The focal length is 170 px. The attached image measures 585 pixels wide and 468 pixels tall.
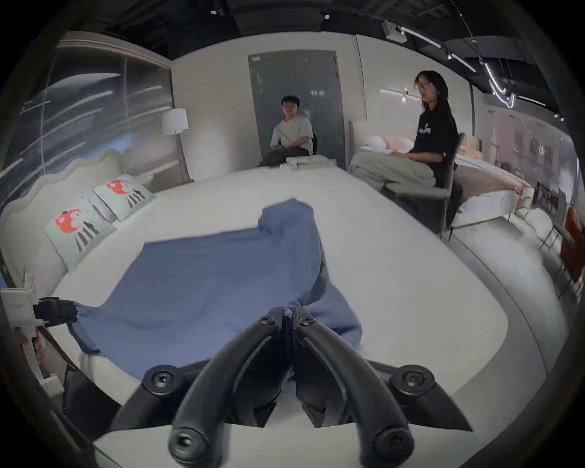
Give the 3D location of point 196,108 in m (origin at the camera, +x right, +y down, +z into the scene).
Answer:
(-1.587, -2.095, 2.084)

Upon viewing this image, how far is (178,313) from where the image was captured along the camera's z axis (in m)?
0.238

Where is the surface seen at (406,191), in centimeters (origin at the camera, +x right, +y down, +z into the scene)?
(66.6, -25.2, 85.1)

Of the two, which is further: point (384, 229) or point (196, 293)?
point (384, 229)

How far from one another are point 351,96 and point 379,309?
3.267m

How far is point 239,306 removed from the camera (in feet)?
0.813

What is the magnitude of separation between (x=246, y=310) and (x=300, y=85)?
313.1 centimetres

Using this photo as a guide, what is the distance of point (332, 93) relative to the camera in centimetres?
218.4

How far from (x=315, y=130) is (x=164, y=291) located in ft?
9.820

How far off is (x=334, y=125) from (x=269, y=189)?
253.4cm

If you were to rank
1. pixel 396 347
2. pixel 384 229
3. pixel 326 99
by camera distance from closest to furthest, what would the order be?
pixel 396 347 → pixel 384 229 → pixel 326 99

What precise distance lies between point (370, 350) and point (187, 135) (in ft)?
11.103

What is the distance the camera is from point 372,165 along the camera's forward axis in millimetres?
944

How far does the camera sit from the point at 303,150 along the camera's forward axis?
162.6 centimetres

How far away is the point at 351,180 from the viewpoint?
0.764 metres

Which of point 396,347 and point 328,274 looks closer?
point 396,347

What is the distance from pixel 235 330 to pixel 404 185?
1.075 metres

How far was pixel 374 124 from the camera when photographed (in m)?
2.335

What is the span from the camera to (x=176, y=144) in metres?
2.183

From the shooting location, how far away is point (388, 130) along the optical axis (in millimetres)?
2328

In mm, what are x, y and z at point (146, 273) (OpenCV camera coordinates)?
(-354, 93, 314)

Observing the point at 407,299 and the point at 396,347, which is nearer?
the point at 396,347

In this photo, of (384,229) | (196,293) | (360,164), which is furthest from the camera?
(360,164)
